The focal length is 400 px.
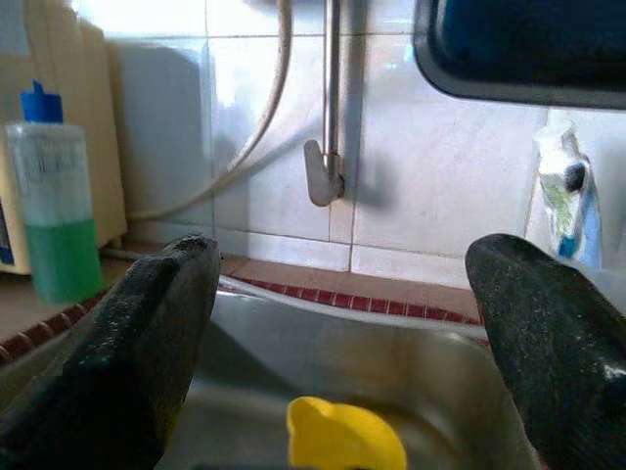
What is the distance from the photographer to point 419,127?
0.42 m

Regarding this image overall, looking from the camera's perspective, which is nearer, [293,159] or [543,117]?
[543,117]

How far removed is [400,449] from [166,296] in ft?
1.19

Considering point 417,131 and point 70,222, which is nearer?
point 70,222

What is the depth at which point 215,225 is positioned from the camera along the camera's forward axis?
0.52m

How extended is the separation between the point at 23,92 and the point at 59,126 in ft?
0.13

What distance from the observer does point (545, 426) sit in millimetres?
69

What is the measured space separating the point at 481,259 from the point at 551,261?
1.8cm

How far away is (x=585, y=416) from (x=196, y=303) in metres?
0.07

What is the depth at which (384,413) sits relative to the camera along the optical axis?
0.41 metres

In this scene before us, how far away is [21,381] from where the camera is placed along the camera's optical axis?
0.32 meters

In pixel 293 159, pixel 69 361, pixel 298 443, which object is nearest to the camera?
pixel 69 361

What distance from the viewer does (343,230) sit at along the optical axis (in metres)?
0.47

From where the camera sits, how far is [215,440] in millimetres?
411

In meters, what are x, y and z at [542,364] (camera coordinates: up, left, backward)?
(-0.024, -0.041, -0.070)

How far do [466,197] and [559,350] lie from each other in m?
0.39

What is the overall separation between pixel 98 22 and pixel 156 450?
58.4 centimetres

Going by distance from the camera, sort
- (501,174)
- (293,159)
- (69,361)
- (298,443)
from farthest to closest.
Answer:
1. (293,159)
2. (501,174)
3. (298,443)
4. (69,361)

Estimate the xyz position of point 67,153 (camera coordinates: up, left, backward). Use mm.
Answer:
(71, 219, -354)

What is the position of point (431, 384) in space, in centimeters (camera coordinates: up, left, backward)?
(-14.8, -11.8, -38.4)

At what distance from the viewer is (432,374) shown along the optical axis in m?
0.38

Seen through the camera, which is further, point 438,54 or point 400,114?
point 400,114

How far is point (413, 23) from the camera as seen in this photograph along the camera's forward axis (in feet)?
1.31
